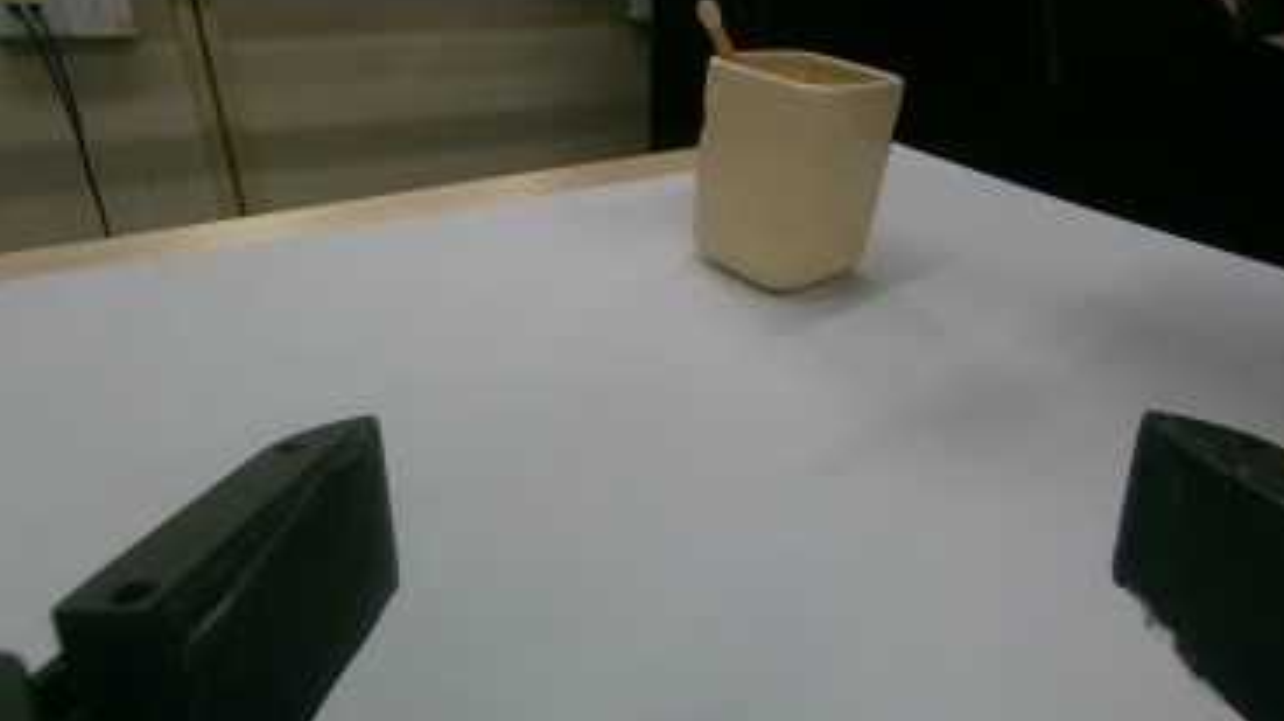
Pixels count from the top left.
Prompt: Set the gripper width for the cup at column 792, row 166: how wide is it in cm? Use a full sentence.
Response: The real width of the cup at column 792, row 166 is roughly 9.7cm.

